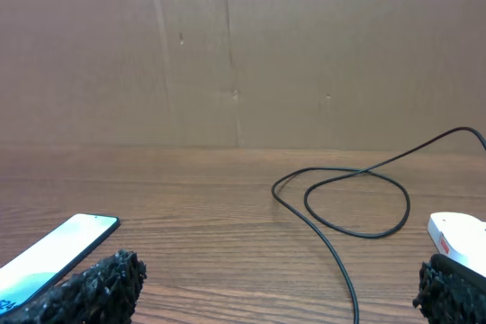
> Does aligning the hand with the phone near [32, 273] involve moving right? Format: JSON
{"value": false}
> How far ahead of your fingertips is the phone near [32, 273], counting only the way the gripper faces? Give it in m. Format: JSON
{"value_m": 0.168}
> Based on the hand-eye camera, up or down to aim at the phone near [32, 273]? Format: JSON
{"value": "down"}
